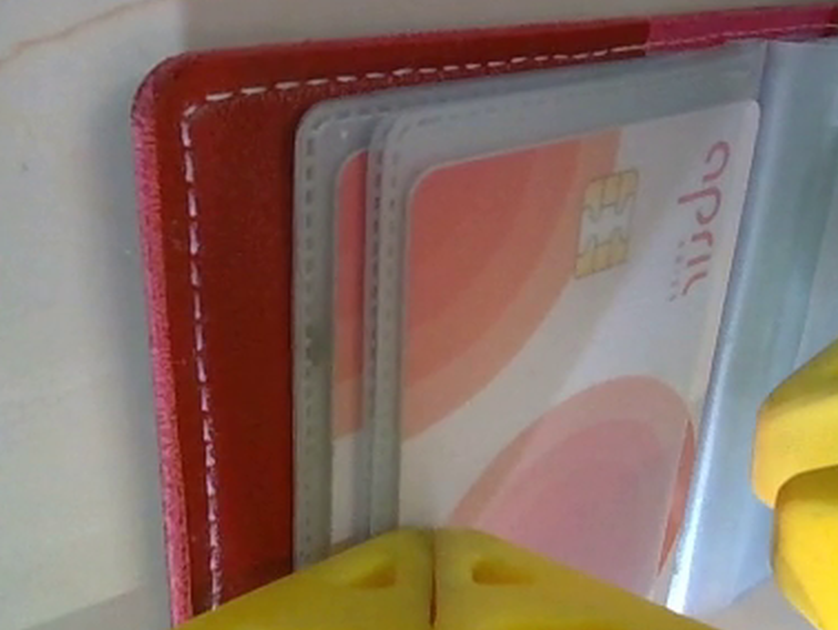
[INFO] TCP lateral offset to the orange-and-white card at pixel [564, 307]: Right 0.6 in.
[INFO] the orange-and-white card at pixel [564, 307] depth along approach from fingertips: 0.6 in.
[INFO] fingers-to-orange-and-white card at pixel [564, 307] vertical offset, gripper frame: Up 1.0 in.
